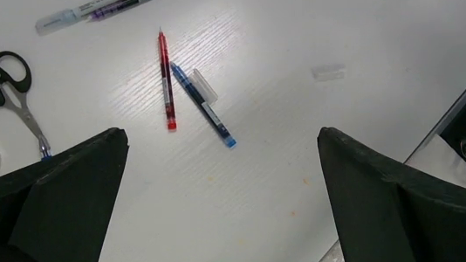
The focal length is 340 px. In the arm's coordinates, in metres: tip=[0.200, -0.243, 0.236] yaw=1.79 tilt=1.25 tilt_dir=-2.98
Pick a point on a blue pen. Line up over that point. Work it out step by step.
Blue pen: at (181, 76)
Where the gripper would land: (193, 186)
Offset right in the image ≈ -0.019 m
Offset up in the image ≈ 0.119 m
Image right, in the arm's axes = (cos(yaw), sin(yaw)) = (cos(1.79), sin(1.79)) = (-0.217, 0.976)
Image up, in the arm's axes = (-sin(yaw), cos(yaw)) = (-0.976, -0.217)
Move = offset right * image right + offset up * image up = -0.019 * (-0.217, 0.976) + 0.119 * (-0.976, -0.217) = (-0.112, -0.044) m
New position = tip + move = (0.200, -0.243) + (-0.112, -0.044) = (0.088, -0.287) m
Distance to move = sqrt((-0.112)^2 + (-0.044)^2) = 0.120 m
Already lined up (within 0.02 m)? 0.120 >= 0.02, so no
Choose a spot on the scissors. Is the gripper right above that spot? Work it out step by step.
Scissors: at (19, 87)
Where the gripper would land: (193, 186)
Offset right in the image ≈ -0.185 m
Offset up in the image ≈ 0.097 m
Image right, in the arm's axes = (cos(yaw), sin(yaw)) = (cos(1.79), sin(1.79)) = (-0.217, 0.976)
Image up, in the arm's axes = (-sin(yaw), cos(yaw)) = (-0.976, -0.217)
Move = offset right * image right + offset up * image up = -0.185 * (-0.217, 0.976) + 0.097 * (-0.976, -0.217) = (-0.055, -0.202) m
New position = tip + move = (0.200, -0.243) + (-0.055, -0.202) = (0.145, -0.445) m
Distance to move = sqrt((-0.055)^2 + (-0.202)^2) = 0.209 m
Lined up (within 0.02 m)? 0.209 >= 0.02, so no
